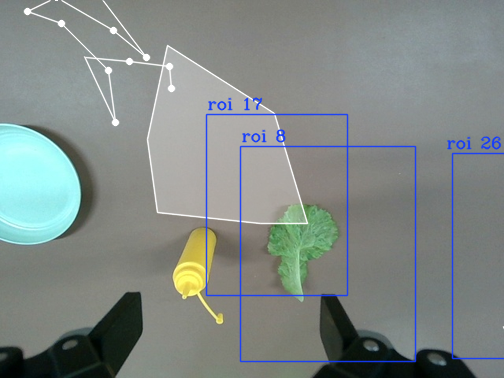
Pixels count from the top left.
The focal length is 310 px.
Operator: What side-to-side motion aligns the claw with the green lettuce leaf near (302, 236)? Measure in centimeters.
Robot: right: 9.8 cm
